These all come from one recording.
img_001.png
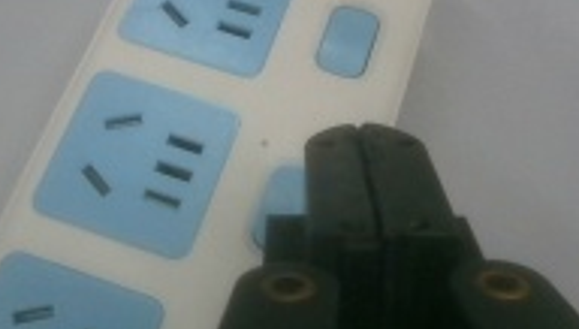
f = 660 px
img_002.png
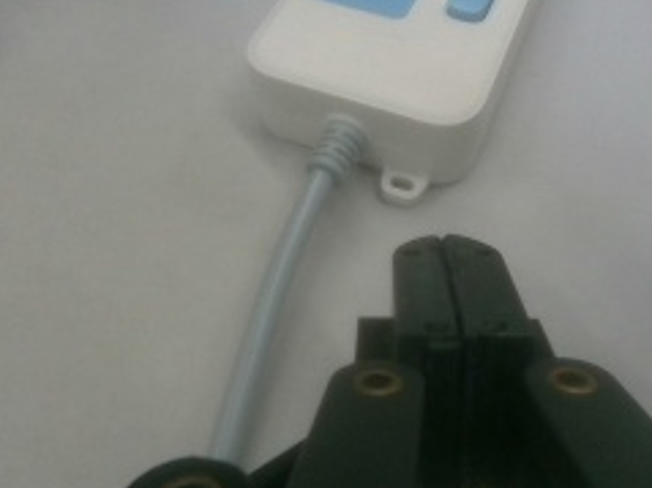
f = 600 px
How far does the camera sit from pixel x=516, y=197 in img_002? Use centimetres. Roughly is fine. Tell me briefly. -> 17 cm from the camera.
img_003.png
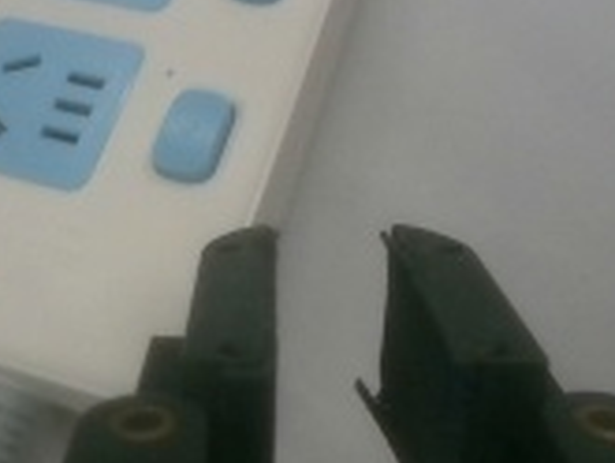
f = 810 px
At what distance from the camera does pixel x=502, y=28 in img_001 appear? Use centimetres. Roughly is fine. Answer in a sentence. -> Pixel x=502, y=28 in img_001 sits about 19 cm away.
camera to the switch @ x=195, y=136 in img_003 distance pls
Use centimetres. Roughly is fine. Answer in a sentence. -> It's 15 cm away.
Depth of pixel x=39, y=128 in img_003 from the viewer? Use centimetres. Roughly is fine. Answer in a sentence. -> I'd estimate 15 cm.
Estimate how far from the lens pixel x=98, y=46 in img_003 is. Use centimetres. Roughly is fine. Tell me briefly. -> About 16 cm.
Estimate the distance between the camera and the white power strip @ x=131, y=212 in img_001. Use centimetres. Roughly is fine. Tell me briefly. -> Estimated at 13 cm.
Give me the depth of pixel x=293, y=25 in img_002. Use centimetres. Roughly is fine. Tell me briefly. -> About 17 cm from the camera.
